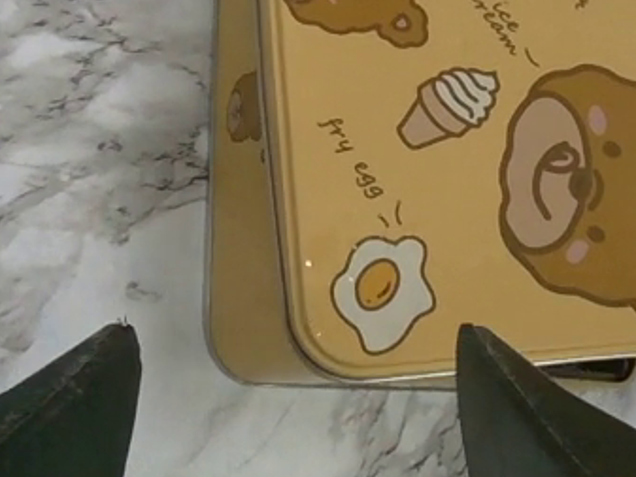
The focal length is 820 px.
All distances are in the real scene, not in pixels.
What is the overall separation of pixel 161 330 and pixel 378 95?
103 millimetres

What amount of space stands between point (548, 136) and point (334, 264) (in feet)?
0.263

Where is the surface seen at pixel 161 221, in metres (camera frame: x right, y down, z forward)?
(-0.052, -0.006, 0.273)

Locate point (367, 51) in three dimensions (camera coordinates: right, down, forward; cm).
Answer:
(1.5, -5.6, 24.5)

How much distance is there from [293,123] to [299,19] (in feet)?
0.111

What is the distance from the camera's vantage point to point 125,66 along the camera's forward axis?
274 mm

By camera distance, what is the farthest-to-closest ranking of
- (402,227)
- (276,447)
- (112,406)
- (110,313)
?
(276,447) > (110,313) > (402,227) > (112,406)

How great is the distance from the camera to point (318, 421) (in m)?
0.301

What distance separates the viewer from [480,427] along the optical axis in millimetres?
121

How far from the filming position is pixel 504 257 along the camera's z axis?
9.35 inches

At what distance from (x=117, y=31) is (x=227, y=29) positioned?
3.7cm

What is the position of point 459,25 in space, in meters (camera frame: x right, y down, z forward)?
(0.044, -0.067, 0.255)

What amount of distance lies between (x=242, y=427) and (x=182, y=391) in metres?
0.027

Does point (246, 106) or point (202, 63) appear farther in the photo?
point (202, 63)

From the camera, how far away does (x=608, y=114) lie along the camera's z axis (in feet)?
0.839

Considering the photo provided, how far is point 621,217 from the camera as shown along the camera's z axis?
0.246 m

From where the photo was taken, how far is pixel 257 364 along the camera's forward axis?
0.256 m

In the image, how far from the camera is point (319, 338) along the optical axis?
0.725 ft

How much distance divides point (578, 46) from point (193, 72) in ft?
0.431

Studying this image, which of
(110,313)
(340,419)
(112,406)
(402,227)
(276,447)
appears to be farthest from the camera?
(340,419)

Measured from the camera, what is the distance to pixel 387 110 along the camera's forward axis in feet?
0.793

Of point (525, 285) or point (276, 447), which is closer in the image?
point (525, 285)

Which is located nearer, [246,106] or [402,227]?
[402,227]
